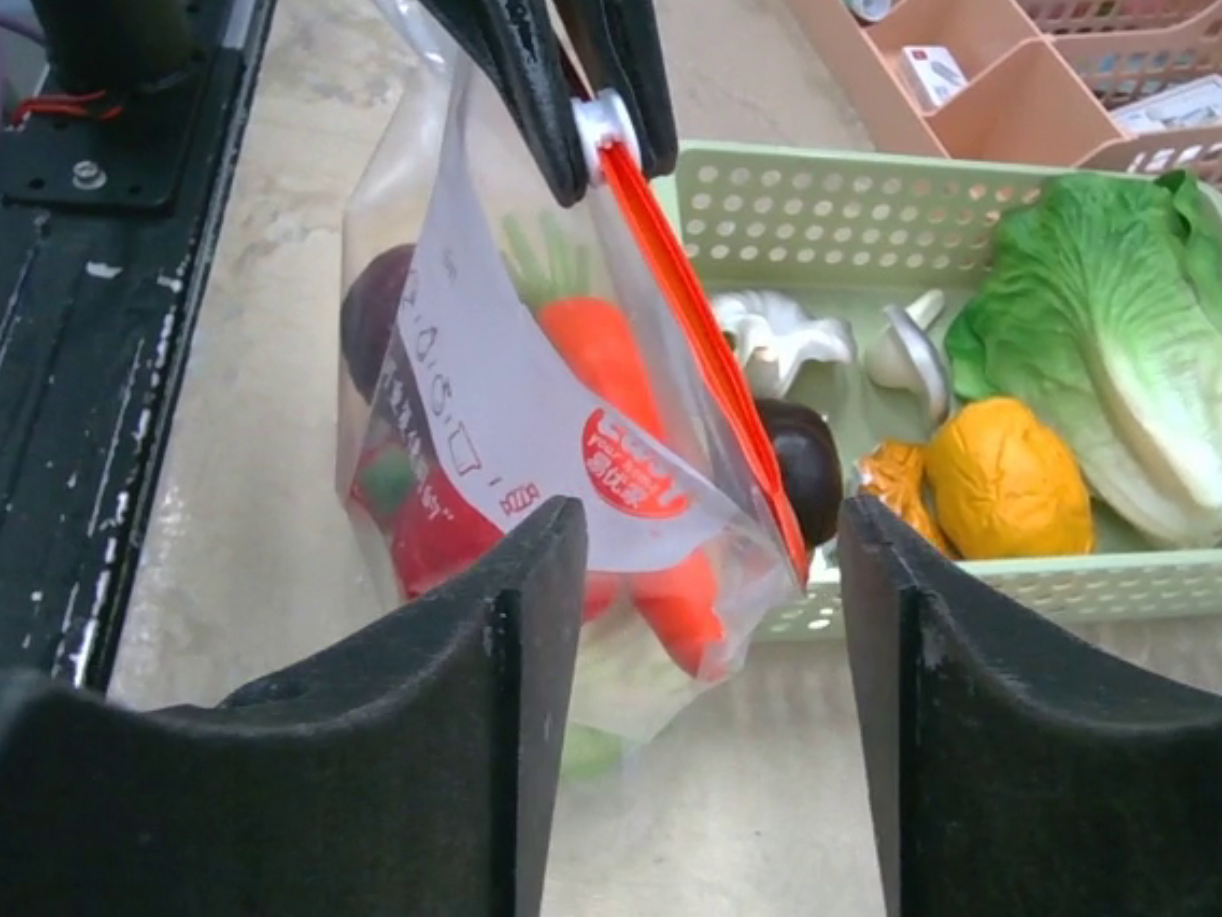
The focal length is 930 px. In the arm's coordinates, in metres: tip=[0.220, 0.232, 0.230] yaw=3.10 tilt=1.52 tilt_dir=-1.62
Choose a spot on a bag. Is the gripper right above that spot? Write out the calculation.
Bag: pixel (541, 379)
Spot straight below the gripper: (670, 635)
Gap right in the image ≈ -0.031 m
Gap up in the image ≈ 0.037 m
Image right, in the arm's axes = (cos(yaw), sin(yaw)) = (cos(3.10), sin(3.10)) = (-0.999, 0.042)
Image up, in the arm's axes = (-sin(yaw), cos(yaw)) = (-0.042, -0.999)
Move = gap right * image right + gap up * image up = -0.031 * (-0.999, 0.042) + 0.037 * (-0.042, -0.999) = (0.029, -0.038) m
New position = tip + move = (0.220, 0.232) + (0.029, -0.038) = (0.249, 0.194) m
Length of the move = sqrt(0.029^2 + (-0.038)^2) = 0.048 m
Lined up (within 0.02 m)? 0.048 >= 0.02, so no
